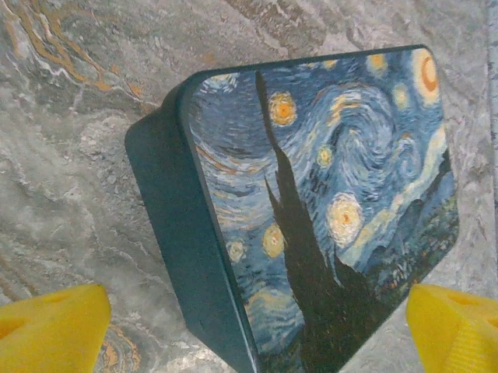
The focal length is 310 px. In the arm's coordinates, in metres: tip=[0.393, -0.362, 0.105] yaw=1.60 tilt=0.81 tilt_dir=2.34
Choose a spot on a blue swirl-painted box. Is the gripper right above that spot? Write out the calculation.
Blue swirl-painted box: at (296, 183)
Going straight down, the gripper lands at: (240, 295)
Error right in the picture ≈ 0.023 m
Error up in the picture ≈ 0.038 m
Picture right, in the arm's axes = (cos(yaw), sin(yaw)) = (cos(1.60), sin(1.60)) = (-0.029, 1.000)
Picture up, in the arm's axes = (-sin(yaw), cos(yaw)) = (-1.000, -0.029)
Move = error right × picture right + error up × picture up = 0.023 × (-0.029, 1.000) + 0.038 × (-1.000, -0.029) = (-0.039, 0.022) m
New position = tip + move = (0.393, -0.362) + (-0.039, 0.022) = (0.354, -0.340) m
Distance to move = √((-0.039)² + 0.022²) = 0.045 m
Lined up (within 0.02 m)? 0.045 ≥ 0.02, so no
